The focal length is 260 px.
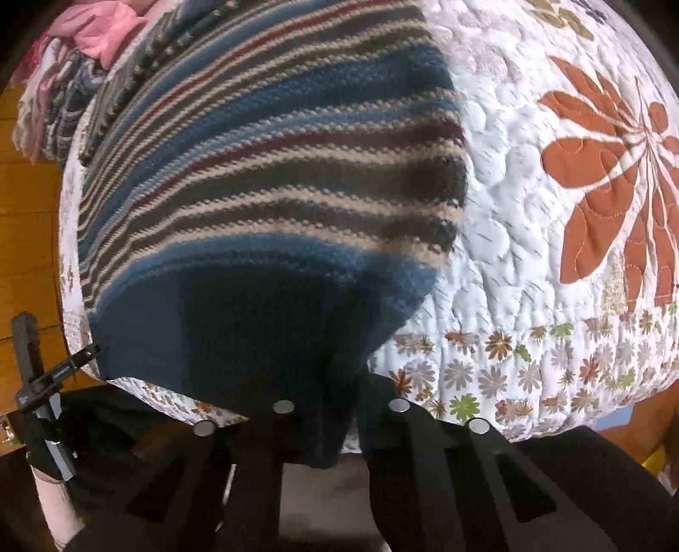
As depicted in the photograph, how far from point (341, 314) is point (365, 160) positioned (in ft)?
0.249

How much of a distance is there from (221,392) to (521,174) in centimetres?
21.8

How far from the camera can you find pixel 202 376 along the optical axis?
154 millimetres

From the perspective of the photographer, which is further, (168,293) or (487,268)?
(168,293)

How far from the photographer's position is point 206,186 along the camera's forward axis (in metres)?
0.143

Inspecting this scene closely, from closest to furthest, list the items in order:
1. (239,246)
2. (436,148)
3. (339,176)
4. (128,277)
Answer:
(436,148), (339,176), (239,246), (128,277)

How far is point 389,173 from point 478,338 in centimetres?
9.1

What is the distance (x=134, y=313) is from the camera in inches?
6.94

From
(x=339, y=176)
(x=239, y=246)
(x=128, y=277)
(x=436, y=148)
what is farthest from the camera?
(x=128, y=277)

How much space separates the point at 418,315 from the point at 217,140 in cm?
16.4

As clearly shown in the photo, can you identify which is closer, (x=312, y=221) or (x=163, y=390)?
(x=312, y=221)

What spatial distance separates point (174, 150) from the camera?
0.151 m

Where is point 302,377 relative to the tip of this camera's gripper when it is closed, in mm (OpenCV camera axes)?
(-21, 10, 3)

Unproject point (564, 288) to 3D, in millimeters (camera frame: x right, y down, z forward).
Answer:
(113, -1, 96)

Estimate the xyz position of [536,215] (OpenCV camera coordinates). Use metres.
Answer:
(0.097, -0.037, 0.098)

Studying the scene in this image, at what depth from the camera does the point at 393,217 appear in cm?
11.3

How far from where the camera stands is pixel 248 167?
0.439 feet

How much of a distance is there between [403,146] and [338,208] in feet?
0.145

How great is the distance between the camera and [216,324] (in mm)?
147

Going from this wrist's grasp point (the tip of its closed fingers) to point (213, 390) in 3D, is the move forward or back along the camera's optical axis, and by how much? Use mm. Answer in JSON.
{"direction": "forward", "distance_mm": 23}

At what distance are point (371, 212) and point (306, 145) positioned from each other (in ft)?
0.172

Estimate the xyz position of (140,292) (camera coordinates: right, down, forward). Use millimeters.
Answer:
(-169, 3, 173)

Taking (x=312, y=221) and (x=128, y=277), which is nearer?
(x=312, y=221)

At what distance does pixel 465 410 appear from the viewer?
0.390 ft

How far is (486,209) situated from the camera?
0.354 ft

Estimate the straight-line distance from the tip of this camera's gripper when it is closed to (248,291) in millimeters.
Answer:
64

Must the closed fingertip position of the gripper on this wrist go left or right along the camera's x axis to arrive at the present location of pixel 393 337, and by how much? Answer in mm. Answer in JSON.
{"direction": "right", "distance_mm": 26}
